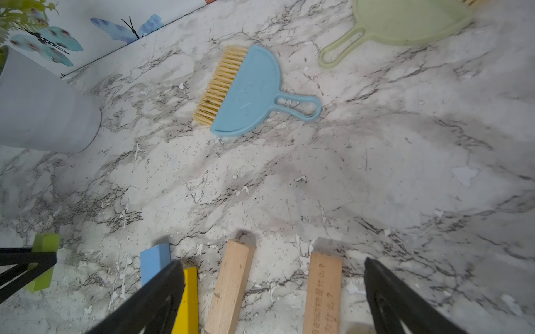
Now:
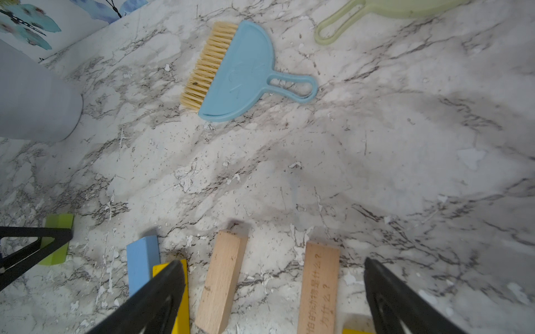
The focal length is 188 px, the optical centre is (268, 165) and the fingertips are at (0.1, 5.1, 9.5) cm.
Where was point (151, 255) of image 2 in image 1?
[163, 262]
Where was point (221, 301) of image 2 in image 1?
[230, 308]
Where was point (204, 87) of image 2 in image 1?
[215, 105]
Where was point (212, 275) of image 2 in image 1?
[221, 282]
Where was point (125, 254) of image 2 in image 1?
[138, 261]
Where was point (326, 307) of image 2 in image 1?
[329, 315]
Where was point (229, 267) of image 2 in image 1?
[237, 275]
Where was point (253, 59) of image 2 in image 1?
[262, 80]
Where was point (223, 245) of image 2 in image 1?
[232, 253]
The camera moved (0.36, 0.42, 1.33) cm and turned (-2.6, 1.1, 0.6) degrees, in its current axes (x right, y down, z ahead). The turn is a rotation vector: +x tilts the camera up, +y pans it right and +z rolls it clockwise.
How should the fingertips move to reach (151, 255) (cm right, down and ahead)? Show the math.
Same point in image 1: (163, 262)
Lens distortion: small
Corrected for the turn = (163, 262) rotated by (2.6, -1.1, -0.6) degrees = (162, 253)
Shift in x = 162 - 151 = 11 px
Pixels from centre = 162 - 268 = -106 px
Depth = (focal length * move right - pixels from centre * move ahead) / shift = (188 * 0.36 - (-106) * 1.33) / 11 = (67.68 - (-140.98)) / 11 = 208.66 / 11 = 19.0 cm
Right of the camera ~ -11.9 cm
Down from the camera ~ 8.5 cm
Offset = (right, down, depth) - fingertips = (-11.9, 8.5, 19.0) - (0.1, 5.1, 9.5) = (-12.0, 3.4, 9.5) cm
Would the fingertips close on that exact spot? no
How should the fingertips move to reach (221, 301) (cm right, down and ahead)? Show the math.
Same point in image 1: (230, 308)
Lens distortion: small
Corrected for the turn = (230, 308) rotated by (2.6, -1.1, -0.6) degrees = (229, 296)
Shift in x = 229 - 221 = 8 px, too small to triangulate
Depth by eye ~ 15.8 cm
Right of the camera ~ -4.0 cm
Down from the camera ~ 10.7 cm
Offset = (right, down, depth) - fingertips = (-4.0, 10.7, 15.8) - (0.1, 5.1, 9.5) = (-4.1, 5.6, 6.3) cm
Would the fingertips close on that exact spot? no
